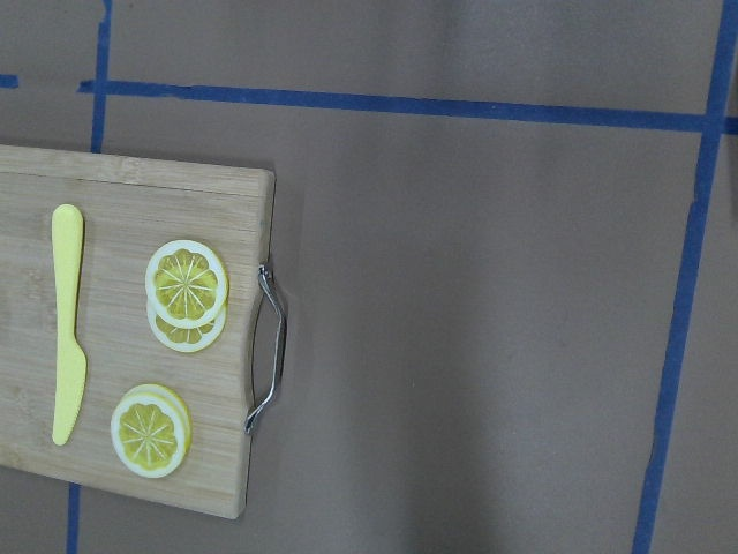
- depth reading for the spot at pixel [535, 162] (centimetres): 32.4
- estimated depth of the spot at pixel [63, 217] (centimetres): 37.0
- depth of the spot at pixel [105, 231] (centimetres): 36.9
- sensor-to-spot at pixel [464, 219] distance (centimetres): 33.5
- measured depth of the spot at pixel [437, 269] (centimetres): 34.1
